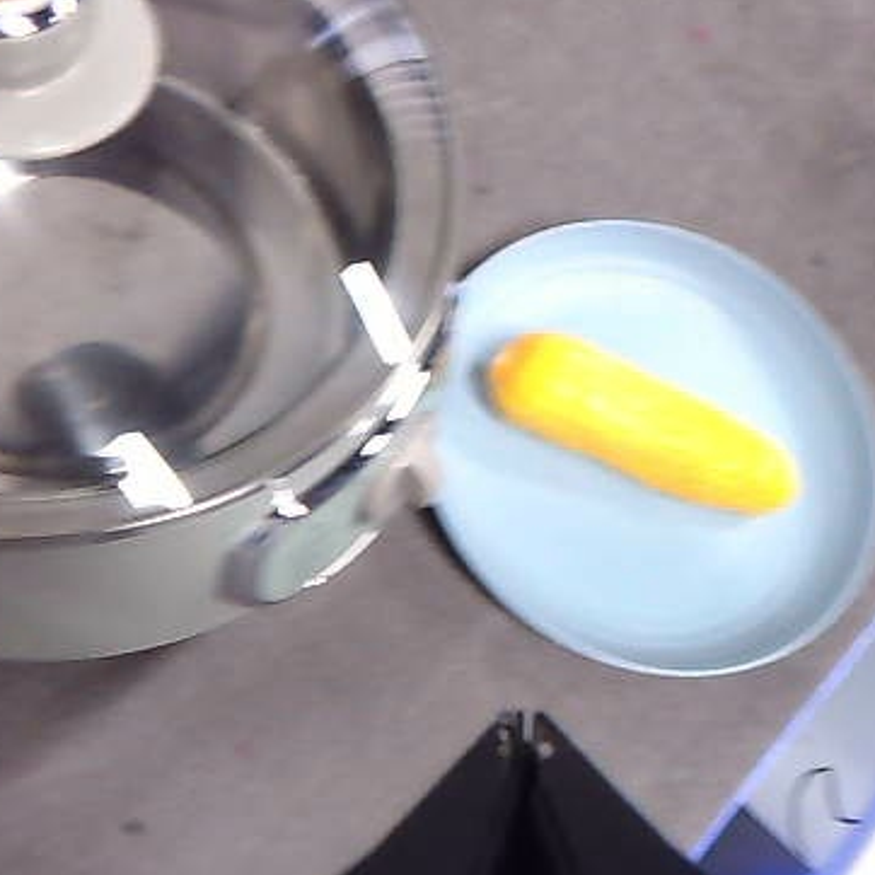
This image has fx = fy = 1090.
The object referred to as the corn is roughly 5.3 inches long.
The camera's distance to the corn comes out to 16.6 inches.
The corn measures 1.5 inches across.
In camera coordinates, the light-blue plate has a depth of 17.3 inches.
